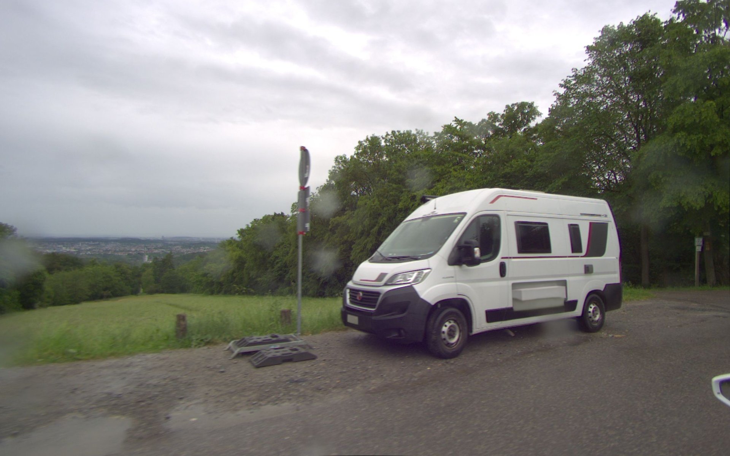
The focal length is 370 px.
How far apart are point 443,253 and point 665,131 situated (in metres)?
18.1

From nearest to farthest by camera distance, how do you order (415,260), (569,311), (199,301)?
(415,260), (569,311), (199,301)

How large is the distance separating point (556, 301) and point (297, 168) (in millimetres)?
4746

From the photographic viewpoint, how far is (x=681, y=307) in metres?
9.15

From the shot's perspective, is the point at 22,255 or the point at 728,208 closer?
the point at 728,208

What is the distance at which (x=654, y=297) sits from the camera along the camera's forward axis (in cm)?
1109

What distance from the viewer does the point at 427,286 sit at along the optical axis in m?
4.98

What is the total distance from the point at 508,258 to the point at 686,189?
602 inches

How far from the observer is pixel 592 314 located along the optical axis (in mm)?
6786

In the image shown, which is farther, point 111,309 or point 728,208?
point 111,309

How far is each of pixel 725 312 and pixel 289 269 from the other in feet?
227

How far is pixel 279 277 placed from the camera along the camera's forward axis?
79736mm

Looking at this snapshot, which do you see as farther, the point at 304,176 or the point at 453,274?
the point at 304,176

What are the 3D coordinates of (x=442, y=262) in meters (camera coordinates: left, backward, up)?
(-1.04, -5.17, -0.42)

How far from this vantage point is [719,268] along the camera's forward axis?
19672 millimetres

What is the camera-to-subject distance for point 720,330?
6.29 m

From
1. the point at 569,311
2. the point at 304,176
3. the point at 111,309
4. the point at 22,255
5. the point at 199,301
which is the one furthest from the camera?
the point at 22,255

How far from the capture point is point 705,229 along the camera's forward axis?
1953 centimetres

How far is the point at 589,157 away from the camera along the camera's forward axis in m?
23.7

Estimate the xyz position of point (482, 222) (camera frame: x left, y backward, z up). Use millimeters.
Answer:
(-1868, -6104, 135)

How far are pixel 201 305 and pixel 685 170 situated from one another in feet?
146

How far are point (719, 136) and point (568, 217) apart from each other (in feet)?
45.7

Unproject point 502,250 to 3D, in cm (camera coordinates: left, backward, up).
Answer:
(-207, -573, -29)
